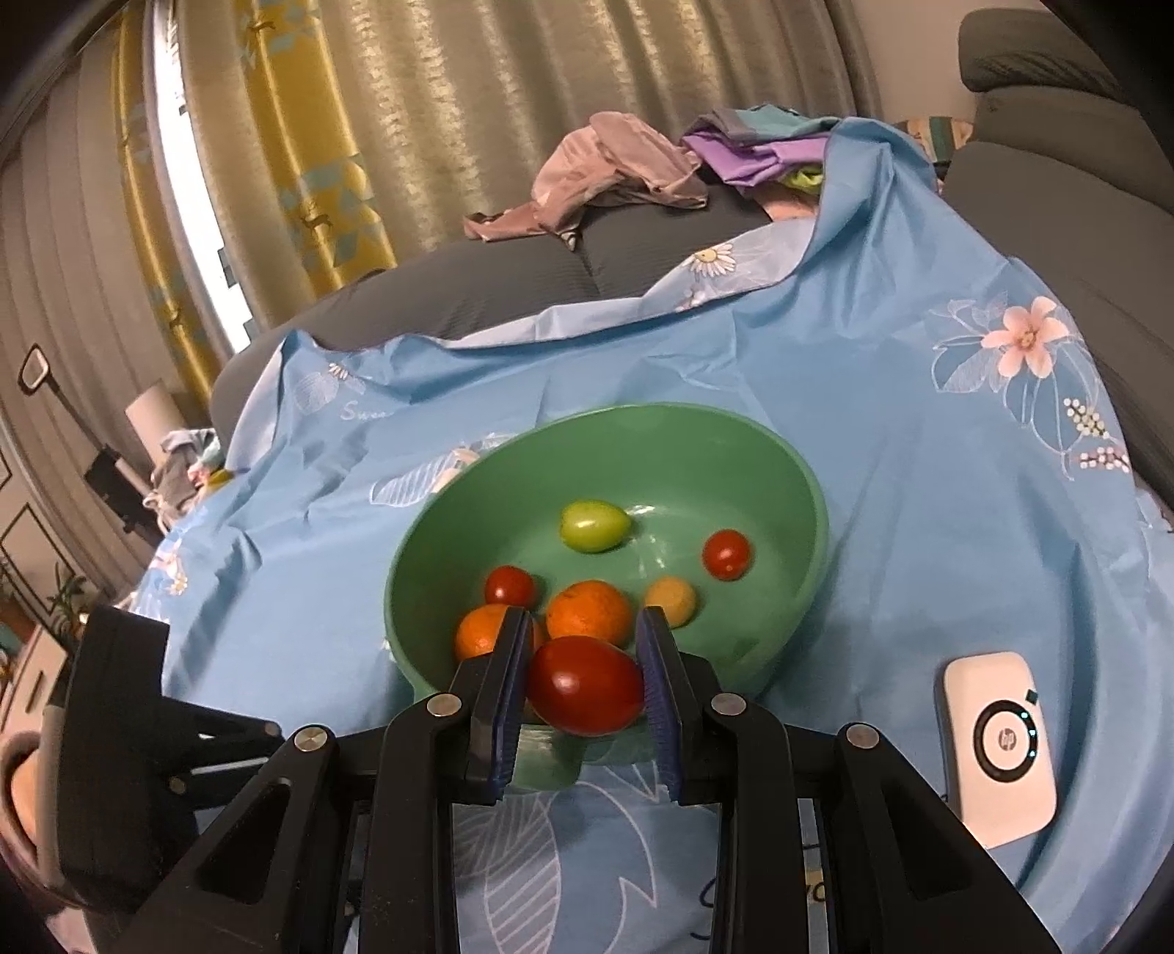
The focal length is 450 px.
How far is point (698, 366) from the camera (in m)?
0.439
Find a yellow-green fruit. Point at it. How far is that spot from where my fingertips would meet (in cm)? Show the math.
Where the fingertips would meet: at (588, 628), depth ~ 12.9 cm
Yellow-green fruit: at (682, 601), depth ~ 21.9 cm
Forward = object depth - fingertip depth = 21.9 - 12.9 = 9.0 cm
Right of the fingertips ~ 4.8 cm
Down from the fingertips ~ 1.2 cm
Total distance = sqrt(forward**2 + right**2 + down**2) = sqrt(9.0**2 + 4.8**2 + 1.2**2) = 10.3 cm
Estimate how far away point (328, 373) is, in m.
0.611
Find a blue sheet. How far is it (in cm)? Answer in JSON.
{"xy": [935, 385], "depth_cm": 34.4}
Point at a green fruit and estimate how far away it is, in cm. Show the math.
Pixel: (593, 525)
Opposite edges: (560, 526), (630, 526)
Size in pixels = 630 - 560 = 70 px
Real size ~ 4.4 cm
Distance from the camera = focal length * real size / size in pixels = 450 * 4.4 / 70 = 28.3 cm
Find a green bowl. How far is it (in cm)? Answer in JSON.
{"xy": [690, 472], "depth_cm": 26.7}
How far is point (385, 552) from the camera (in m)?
0.351
